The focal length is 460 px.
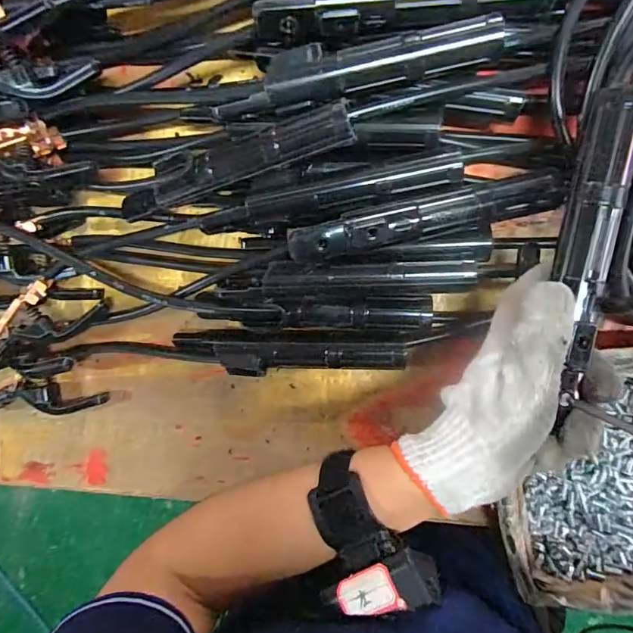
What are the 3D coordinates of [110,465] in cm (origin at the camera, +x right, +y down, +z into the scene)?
(-18.7, 13.5, 41.5)

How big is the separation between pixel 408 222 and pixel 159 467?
0.989 ft

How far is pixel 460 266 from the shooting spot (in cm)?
32.3

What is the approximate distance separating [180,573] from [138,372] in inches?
7.00

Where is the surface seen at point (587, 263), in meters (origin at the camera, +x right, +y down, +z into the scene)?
(0.152, -0.030, 0.259)

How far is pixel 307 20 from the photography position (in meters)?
0.305

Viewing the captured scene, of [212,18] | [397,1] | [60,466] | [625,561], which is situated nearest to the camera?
[397,1]

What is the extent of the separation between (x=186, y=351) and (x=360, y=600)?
0.739 feet

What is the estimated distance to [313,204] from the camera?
331 mm

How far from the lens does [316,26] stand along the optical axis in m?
0.306

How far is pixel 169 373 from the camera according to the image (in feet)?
1.329

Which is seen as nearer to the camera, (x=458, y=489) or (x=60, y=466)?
(x=458, y=489)

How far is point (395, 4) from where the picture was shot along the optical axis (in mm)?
295

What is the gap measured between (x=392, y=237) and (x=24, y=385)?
34.4cm

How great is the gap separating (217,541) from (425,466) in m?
0.148

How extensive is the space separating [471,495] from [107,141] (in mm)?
389

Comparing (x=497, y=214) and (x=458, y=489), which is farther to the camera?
(x=497, y=214)

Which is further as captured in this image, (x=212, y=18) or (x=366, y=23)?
(x=212, y=18)

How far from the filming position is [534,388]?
24.9cm

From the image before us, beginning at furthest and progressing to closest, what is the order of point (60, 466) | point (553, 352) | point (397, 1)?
point (60, 466) → point (397, 1) → point (553, 352)

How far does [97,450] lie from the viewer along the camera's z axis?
1.363ft

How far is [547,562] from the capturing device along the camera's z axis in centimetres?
33.9

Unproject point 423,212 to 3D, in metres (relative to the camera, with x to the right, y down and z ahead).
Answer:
(0.074, -0.072, 0.316)
